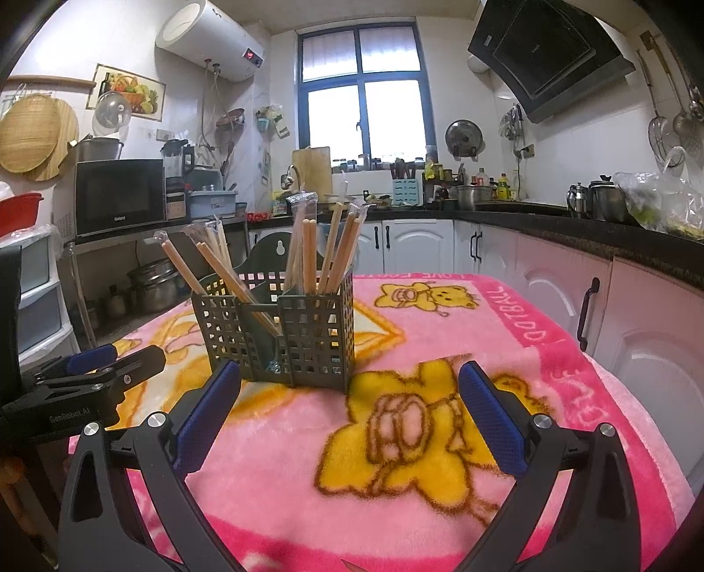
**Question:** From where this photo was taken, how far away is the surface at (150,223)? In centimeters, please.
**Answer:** 80.6

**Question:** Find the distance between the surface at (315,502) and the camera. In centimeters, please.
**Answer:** 14.2

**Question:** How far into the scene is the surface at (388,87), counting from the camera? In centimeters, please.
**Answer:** 180.5

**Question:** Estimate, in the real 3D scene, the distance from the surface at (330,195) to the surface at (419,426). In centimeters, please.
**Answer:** 176.9

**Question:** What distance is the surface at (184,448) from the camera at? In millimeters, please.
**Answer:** 57

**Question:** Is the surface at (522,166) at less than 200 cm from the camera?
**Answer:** Yes

